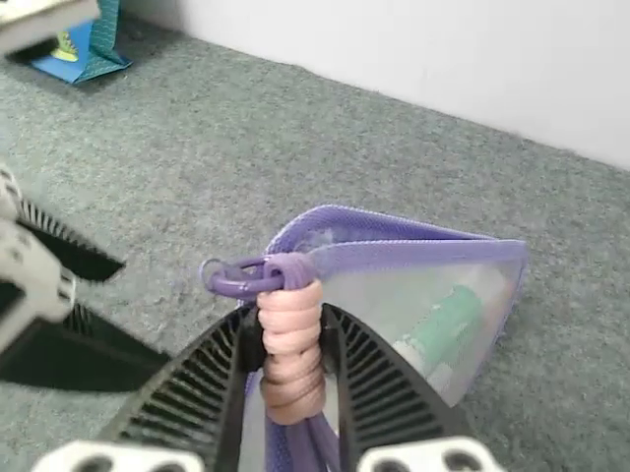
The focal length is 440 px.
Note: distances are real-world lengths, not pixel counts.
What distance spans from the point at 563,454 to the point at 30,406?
359 millimetres

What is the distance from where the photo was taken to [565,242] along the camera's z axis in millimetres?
389

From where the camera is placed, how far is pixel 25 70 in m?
0.551

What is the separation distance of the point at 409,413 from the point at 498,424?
0.252 metres

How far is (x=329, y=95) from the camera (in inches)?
20.36

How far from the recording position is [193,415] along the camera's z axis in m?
0.087

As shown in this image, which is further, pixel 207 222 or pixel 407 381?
pixel 207 222

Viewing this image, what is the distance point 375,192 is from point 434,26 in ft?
0.573

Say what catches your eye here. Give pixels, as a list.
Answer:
- purple pouch [422, 295]

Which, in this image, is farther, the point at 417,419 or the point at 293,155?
the point at 293,155

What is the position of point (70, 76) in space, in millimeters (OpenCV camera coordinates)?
(-286, -181, 500)

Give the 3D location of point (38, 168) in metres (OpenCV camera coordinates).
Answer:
(-0.285, -0.068, 0.445)

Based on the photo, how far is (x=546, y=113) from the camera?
1.466ft

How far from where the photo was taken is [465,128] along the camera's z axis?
0.482 meters

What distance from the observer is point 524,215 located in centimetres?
40.7

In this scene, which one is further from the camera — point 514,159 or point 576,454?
point 514,159

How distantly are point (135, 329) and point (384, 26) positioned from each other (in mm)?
376

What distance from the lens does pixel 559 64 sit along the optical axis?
409mm
